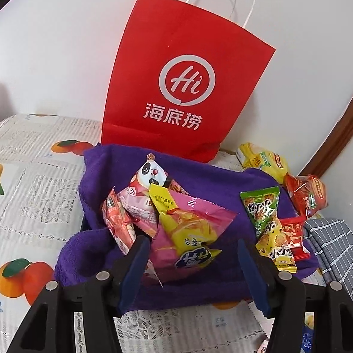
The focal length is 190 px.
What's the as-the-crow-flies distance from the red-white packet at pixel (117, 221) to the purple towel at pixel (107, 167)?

about 9.1 cm

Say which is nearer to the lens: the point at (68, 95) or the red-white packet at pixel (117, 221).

the red-white packet at pixel (117, 221)

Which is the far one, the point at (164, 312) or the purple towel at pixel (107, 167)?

the purple towel at pixel (107, 167)

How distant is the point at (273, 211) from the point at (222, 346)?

about 21.0 cm

